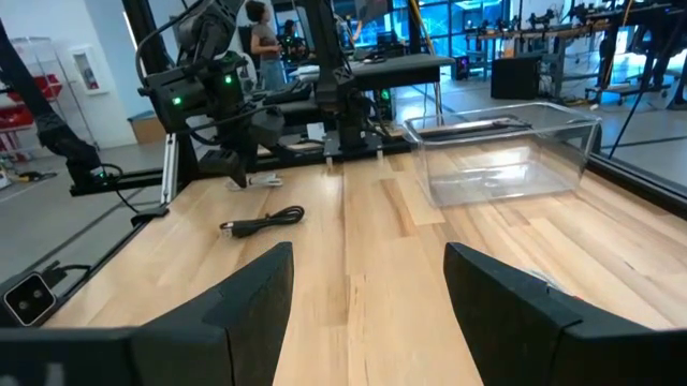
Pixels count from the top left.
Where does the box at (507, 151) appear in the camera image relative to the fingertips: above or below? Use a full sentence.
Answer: The box at (507, 151) appears above the fingertips in the camera image.
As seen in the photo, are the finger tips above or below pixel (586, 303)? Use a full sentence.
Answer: The finger tips appear above pixel (586, 303) in the photo.
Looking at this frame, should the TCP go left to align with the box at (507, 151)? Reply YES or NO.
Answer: NO
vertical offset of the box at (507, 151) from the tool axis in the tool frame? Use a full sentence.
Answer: The up/down offset of the box at (507, 151) from the tool axis, in the end effector's frame, is 5.1cm down.
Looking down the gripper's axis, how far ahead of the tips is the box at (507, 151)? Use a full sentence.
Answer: The forward distance from the fingertips along the gripper's axis to the box at (507, 151) is 35.7cm.
